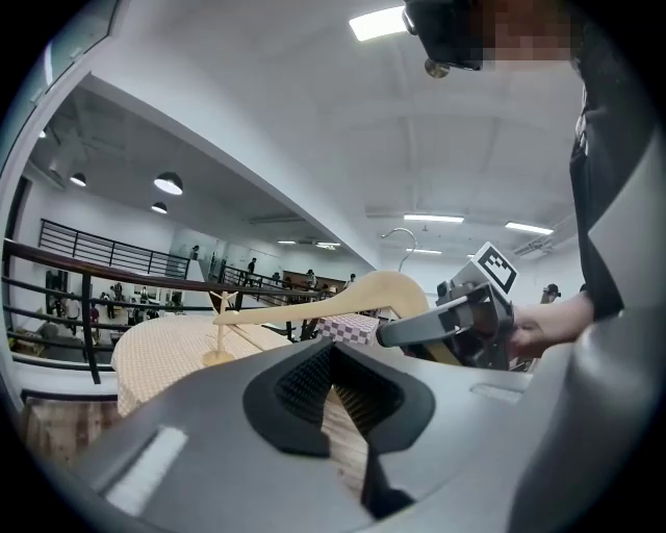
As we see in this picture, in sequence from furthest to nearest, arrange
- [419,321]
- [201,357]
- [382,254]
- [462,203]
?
[382,254], [462,203], [201,357], [419,321]

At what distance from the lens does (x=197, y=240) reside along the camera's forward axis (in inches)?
214.28

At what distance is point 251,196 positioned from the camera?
478.4cm

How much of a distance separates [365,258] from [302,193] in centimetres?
347.0

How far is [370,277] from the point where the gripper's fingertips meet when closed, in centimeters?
10.2

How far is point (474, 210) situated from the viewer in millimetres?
3414

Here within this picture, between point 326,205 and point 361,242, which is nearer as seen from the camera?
point 326,205

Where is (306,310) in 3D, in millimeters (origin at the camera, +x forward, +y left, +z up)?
(202, 36, -62)

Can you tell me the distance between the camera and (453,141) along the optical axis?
6.203 ft

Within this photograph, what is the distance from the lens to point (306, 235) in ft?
23.632

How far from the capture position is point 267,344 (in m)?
0.942

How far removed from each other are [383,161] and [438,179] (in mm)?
1336

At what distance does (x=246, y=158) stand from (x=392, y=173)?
298.9 cm

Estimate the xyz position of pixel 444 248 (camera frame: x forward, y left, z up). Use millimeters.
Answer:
(5586, -4505, 661)

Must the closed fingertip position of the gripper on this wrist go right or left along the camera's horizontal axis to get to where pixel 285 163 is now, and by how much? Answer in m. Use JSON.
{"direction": "left", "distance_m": 0.633}

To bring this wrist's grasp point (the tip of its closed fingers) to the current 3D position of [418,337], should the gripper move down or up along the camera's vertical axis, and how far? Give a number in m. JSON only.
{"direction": "down", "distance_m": 0.025}

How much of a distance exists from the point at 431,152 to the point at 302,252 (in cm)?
615.8

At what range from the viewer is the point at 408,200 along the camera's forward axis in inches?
151.41

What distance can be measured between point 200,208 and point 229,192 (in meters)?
1.689

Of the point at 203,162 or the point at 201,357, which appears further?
the point at 203,162

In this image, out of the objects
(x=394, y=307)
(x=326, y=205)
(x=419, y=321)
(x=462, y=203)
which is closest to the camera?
(x=419, y=321)

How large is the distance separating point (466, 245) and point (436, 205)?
2.972 m

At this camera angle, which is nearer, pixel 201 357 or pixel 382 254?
pixel 201 357

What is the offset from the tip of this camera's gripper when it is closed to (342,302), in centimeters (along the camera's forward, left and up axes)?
(8.7, -0.4, 0.5)

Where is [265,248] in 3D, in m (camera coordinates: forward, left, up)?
(7.180, 3.267, 0.783)

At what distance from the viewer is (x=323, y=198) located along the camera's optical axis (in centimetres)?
266.2

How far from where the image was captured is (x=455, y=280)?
0.188 m
